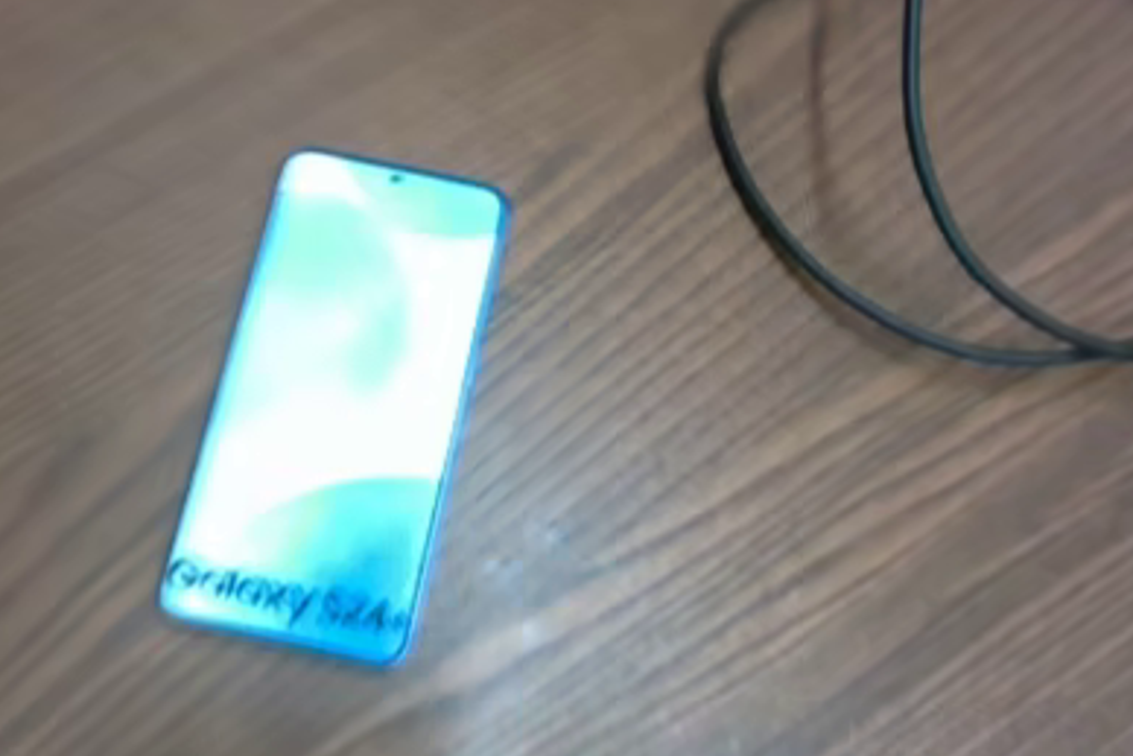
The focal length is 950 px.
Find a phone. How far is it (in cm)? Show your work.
Pixel: (348, 372)
Edges: (280, 640), (393, 163)
Span in the image = √((393 − 280)² + (640 − 163)²) = 490 px
Actual span ≈ 15.7 cm
Distance from the camera = focal length × actual span / span in the image = 950 × 15.7 / 490 = 30.4 cm
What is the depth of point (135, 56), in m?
0.331
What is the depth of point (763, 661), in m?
0.284
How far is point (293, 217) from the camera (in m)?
0.306
